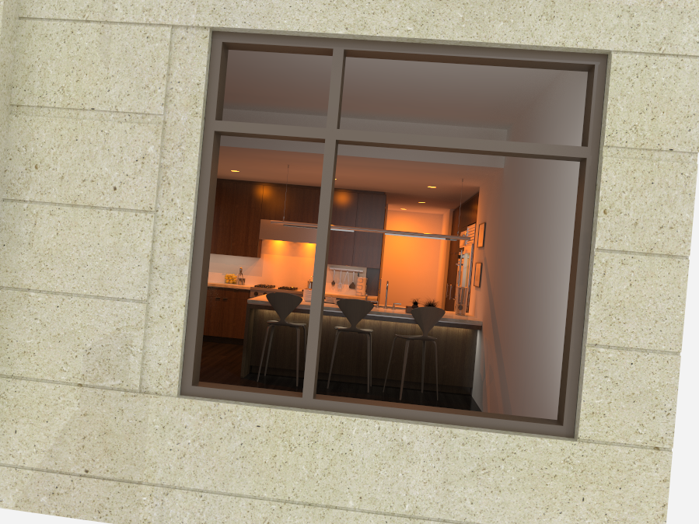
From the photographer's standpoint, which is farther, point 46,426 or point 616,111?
point 46,426

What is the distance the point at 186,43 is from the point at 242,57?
1.35m

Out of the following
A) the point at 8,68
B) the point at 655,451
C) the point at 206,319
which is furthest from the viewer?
the point at 206,319

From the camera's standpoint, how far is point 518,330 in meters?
5.82

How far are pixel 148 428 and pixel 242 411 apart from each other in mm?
580

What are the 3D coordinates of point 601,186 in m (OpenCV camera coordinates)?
(1.41, -0.42, 3.88)

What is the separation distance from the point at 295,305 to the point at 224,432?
3.78 meters

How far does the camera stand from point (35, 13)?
4153 millimetres

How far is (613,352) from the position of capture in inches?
153

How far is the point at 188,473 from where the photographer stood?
4.05m

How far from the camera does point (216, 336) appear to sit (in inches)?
421

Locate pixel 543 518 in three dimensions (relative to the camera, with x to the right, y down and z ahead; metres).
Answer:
(1.09, 1.44, 3.90)

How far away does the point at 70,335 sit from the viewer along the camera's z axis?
4122 mm

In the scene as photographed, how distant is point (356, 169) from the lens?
8431 mm

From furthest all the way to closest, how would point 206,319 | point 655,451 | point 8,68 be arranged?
point 206,319
point 8,68
point 655,451

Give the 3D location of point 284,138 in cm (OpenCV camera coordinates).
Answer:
(-40, -75, 420)

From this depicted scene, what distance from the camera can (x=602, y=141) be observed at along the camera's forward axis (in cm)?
392

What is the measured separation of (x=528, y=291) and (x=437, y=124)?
2.52 m

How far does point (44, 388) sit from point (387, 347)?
15.4ft

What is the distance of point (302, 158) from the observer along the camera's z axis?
25.9ft

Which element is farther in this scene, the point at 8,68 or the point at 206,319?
the point at 206,319

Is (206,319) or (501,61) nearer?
(501,61)

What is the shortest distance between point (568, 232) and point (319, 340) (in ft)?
5.75
